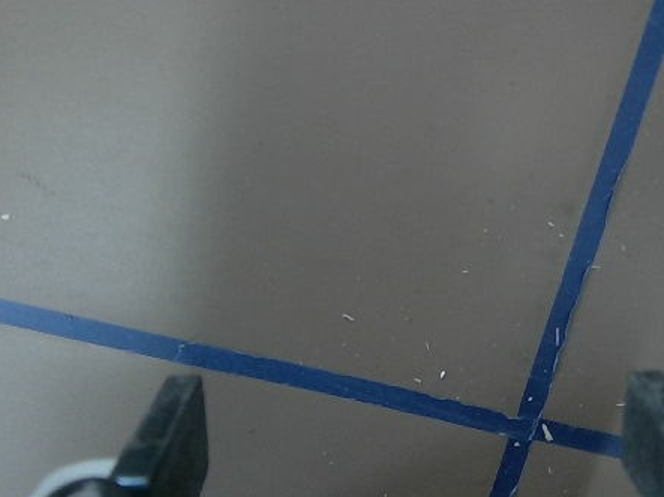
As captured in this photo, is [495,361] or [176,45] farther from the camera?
[495,361]

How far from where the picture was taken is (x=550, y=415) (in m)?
0.282

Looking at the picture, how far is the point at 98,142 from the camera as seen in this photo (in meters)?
0.261

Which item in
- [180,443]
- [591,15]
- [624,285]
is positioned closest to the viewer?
[180,443]

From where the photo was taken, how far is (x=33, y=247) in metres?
0.272

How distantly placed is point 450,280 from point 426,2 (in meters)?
0.104

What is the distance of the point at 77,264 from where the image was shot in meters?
0.273

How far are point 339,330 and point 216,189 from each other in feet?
0.237

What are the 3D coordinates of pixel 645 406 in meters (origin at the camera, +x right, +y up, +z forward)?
(0.058, -0.030, 0.130)

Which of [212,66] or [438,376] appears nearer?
[212,66]

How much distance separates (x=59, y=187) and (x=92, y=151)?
0.062 ft

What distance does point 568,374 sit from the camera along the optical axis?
277 millimetres

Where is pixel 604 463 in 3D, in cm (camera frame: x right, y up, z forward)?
(11.2, -8.8, 28.7)

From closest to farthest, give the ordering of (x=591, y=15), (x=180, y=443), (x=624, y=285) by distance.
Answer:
(x=180, y=443) < (x=591, y=15) < (x=624, y=285)

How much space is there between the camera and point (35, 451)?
29.5cm

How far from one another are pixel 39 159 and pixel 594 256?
21.2 centimetres

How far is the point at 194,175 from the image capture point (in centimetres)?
26.3

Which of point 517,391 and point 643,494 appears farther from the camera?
point 517,391

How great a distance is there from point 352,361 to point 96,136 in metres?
0.129

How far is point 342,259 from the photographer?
269mm

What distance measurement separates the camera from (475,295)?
0.270 meters

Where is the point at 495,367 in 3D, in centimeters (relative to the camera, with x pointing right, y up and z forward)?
(6.5, -4.7, 27.8)

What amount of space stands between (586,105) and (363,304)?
11.2 cm
